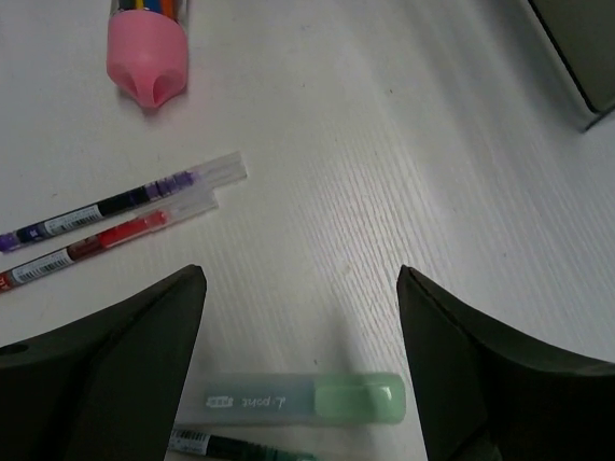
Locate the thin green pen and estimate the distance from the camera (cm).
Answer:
(253, 456), 20.5 cm

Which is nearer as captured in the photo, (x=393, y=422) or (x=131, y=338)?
(x=131, y=338)

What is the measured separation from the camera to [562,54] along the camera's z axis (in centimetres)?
26.4

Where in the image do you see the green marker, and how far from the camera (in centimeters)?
(307,399), 21.4 centimeters

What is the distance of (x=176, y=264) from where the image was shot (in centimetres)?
23.4

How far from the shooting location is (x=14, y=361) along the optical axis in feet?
0.221

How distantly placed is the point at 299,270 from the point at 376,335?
0.054 meters

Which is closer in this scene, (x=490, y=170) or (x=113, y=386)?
(x=113, y=386)

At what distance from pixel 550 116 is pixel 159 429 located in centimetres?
26.4

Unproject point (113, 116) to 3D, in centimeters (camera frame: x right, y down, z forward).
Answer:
(-11.7, -6.8, 25.5)

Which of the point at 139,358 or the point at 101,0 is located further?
the point at 101,0

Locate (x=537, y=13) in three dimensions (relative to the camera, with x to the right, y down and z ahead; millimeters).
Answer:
(152, -143, 271)

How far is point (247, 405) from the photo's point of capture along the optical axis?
213mm

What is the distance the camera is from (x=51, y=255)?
0.230m

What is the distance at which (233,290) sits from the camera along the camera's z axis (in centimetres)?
23.0

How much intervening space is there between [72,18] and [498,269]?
0.304 m

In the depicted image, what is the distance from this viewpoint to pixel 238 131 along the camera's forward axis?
25.2cm

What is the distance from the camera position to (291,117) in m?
0.254

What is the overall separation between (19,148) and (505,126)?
0.290 meters
